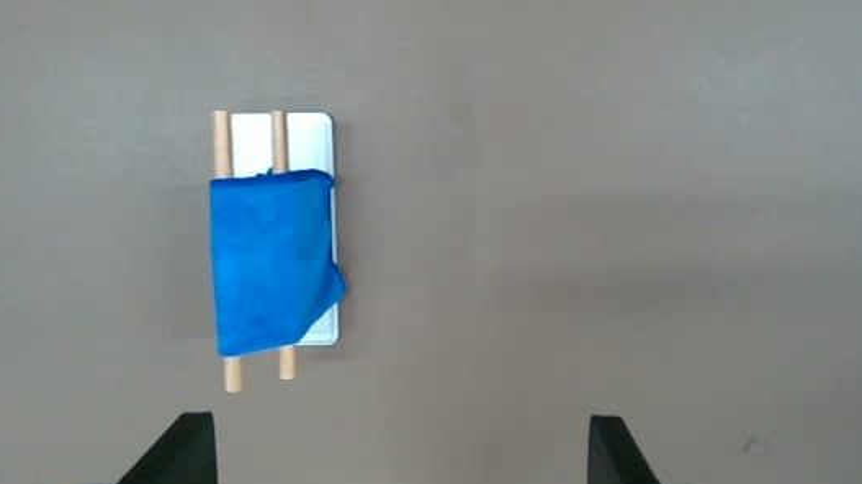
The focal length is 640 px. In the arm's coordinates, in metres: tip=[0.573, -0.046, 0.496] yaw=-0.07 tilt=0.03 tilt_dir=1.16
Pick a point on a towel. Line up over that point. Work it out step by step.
Towel: at (278, 277)
Where the gripper would land: (428, 243)
Error right in the image ≈ -0.129 m
Error up in the image ≈ -0.014 m
Image right, in the arm's axes = (cos(yaw), sin(yaw)) = (cos(-0.07), sin(-0.07)) = (0.998, -0.070)
Image up, in the arm's axes = (-sin(yaw), cos(yaw)) = (0.070, 0.998)
Move = error right · image right + error up · image up = -0.129 · (0.998, -0.070) + (-0.014) · (0.070, 0.998) = (-0.130, -0.005) m
Goal = tip + move = (0.573, -0.046) + (-0.130, -0.005) = (0.443, -0.051) m
Length of the move = √((-0.130)² + (-0.005)²) = 0.130 m
Lined up before the move (within 0.02 m)? 0.130 ≥ 0.02, so no
